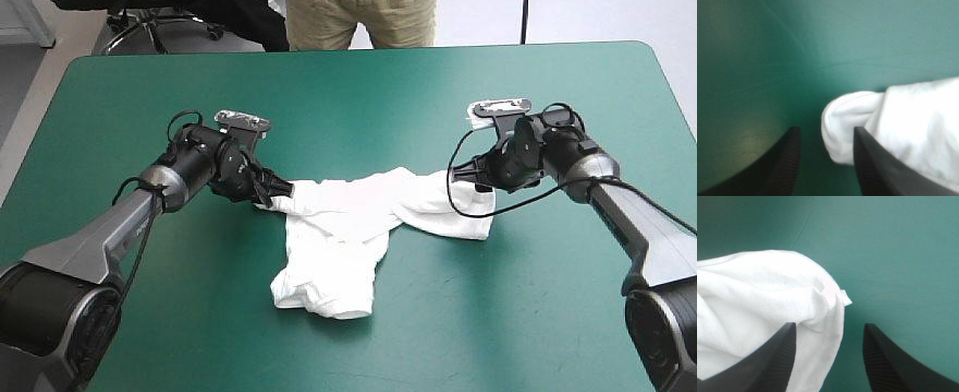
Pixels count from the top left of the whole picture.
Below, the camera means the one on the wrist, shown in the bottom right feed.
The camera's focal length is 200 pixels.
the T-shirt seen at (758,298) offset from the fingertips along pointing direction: 2 cm.
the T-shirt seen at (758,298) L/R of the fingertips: Left.
